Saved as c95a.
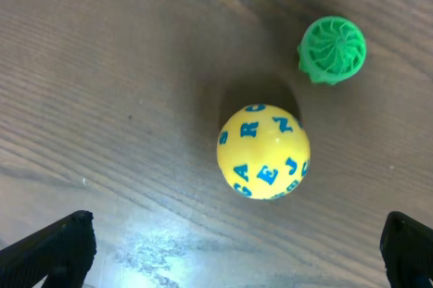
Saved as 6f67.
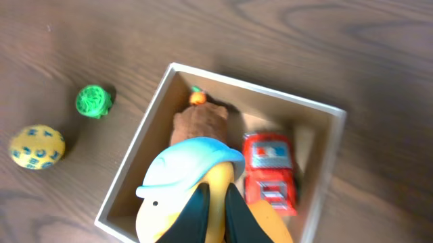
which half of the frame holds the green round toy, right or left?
left

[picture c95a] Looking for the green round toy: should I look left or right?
right

